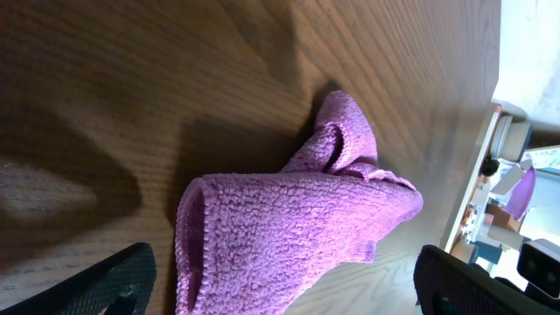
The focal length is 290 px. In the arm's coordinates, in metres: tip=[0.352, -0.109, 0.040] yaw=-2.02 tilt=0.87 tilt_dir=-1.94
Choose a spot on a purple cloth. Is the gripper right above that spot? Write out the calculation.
Purple cloth: at (271, 227)
Where the gripper would land: (237, 232)
Gap right in the picture ≈ 0.017 m
Gap up in the picture ≈ -0.005 m
Picture right, in the arm's axes = (cos(yaw), sin(yaw)) = (cos(-2.02), sin(-2.02)) = (-0.434, -0.901)
Picture up, in the arm's axes = (-sin(yaw), cos(yaw)) = (0.901, -0.434)
Move = gap right * picture right + gap up * picture up = 0.017 * (-0.434, -0.901) + (-0.005) * (0.901, -0.434) = (-0.012, -0.013) m
Target = tip + move = (0.352, -0.109) + (-0.012, -0.013) = (0.340, -0.122) m
Distance to move = sqrt((-0.012)^2 + (-0.013)^2) = 0.018 m
Lined up (within 0.02 m)? 0.018 < 0.02, so yes
